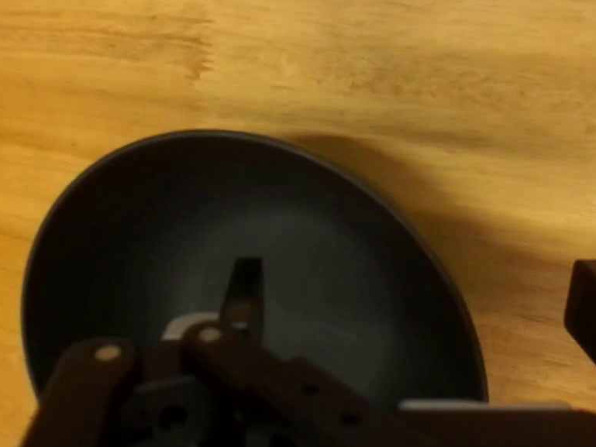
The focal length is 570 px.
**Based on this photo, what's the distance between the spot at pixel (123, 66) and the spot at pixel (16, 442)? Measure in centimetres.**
23.4 centimetres

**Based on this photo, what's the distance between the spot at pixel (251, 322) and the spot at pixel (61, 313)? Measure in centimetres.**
13.5 centimetres

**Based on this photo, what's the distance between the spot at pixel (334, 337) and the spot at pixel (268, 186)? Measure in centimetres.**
7.3 centimetres

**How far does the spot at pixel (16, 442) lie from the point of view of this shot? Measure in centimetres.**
33.9 centimetres

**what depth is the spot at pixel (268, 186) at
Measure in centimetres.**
22.7 centimetres

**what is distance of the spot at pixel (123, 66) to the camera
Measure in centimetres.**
25.2 centimetres

